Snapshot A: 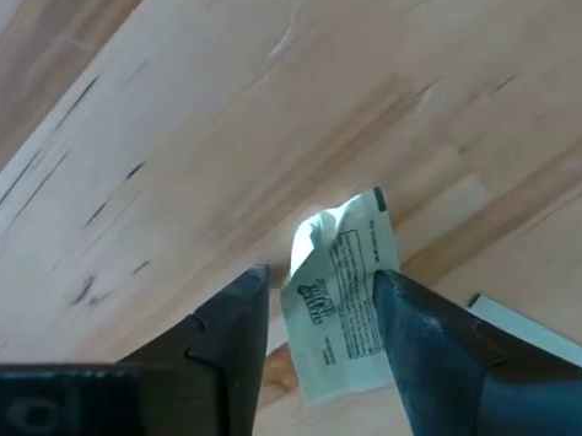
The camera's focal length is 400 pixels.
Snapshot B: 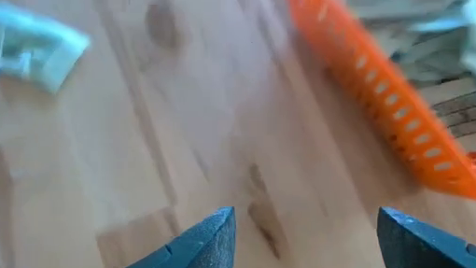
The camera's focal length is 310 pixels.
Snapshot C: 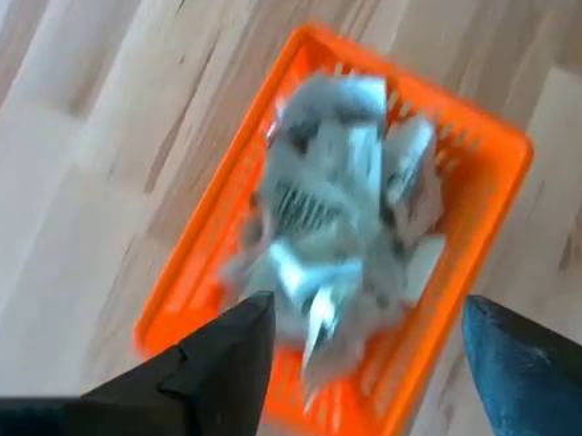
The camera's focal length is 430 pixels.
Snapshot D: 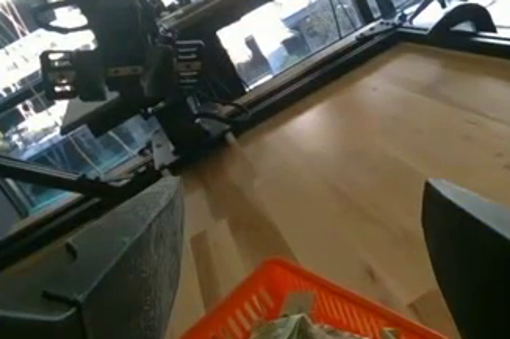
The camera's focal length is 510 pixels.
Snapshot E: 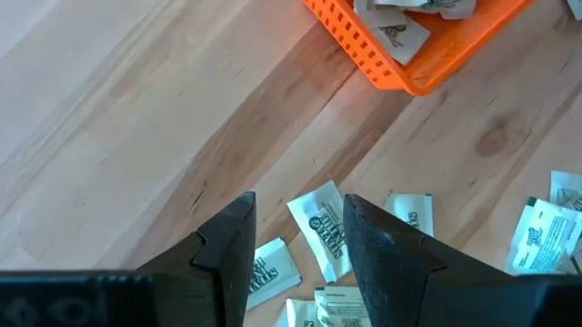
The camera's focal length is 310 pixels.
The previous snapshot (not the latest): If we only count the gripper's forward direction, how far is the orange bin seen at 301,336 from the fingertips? 4.9 inches.
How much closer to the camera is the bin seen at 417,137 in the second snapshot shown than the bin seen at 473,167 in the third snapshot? 3.2 inches.
